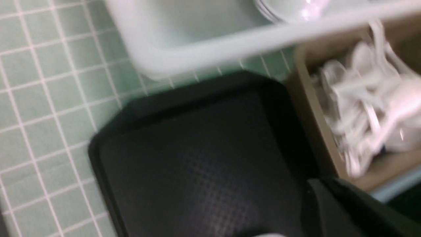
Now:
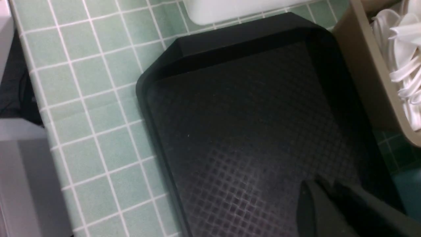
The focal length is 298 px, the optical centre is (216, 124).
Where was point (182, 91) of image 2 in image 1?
[136, 147]
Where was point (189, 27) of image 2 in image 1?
[144, 82]
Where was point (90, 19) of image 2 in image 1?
[43, 80]
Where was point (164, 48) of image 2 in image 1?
[119, 105]
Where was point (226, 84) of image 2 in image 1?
[181, 137]
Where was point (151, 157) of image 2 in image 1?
[104, 214]
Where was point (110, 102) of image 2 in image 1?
[62, 163]
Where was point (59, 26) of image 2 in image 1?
[10, 89]
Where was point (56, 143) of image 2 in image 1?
[7, 208]
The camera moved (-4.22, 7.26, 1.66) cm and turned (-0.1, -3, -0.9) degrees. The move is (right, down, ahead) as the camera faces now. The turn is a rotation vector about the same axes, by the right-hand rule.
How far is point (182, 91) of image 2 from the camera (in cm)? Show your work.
Match in image 1: (136, 147)
Lens distortion: small
Corrected for the turn = (136, 147) rotated by (0.1, 3, 0.9) degrees = (152, 145)
Disparity in y = 145 - 91 = 54 px
Pixels from centre = 145 - 124 = 21 px
Depth = (focal length * move down - pixels from centre * move ahead) / disparity = (298 * 7.26 - 21 * 1.66) / 54 = (2163.48 - 34.86) / 54 = 2128.62 / 54 = 39.4 cm
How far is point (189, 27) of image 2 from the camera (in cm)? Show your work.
Match in image 1: (144, 82)
Lens distortion: small
Corrected for the turn = (144, 82) rotated by (0.1, 3, 0.9) degrees = (161, 81)
Disparity in y = 81 - 27 = 54 px
Pixels from centre = 81 - 124 = -43 px
Depth = (focal length * move down - pixels from centre * move ahead) / disparity = (298 * 7.26 - (-43) * 1.66) / 54 = (2163.48 - (-71.38)) / 54 = 2234.86 / 54 = 41.4 cm
